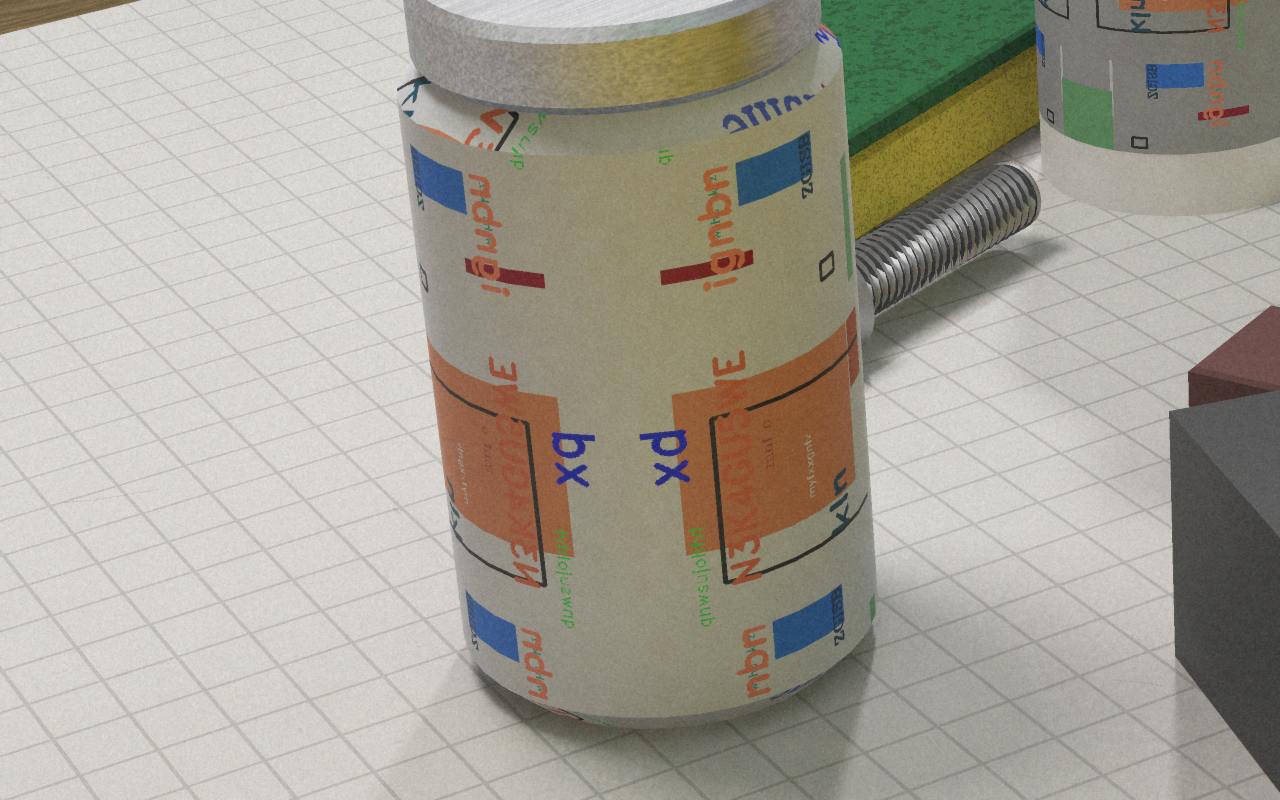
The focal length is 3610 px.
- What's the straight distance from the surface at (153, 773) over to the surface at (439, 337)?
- About 9.3 cm.
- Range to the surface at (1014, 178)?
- About 79.0 cm.
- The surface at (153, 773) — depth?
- About 63.3 cm.
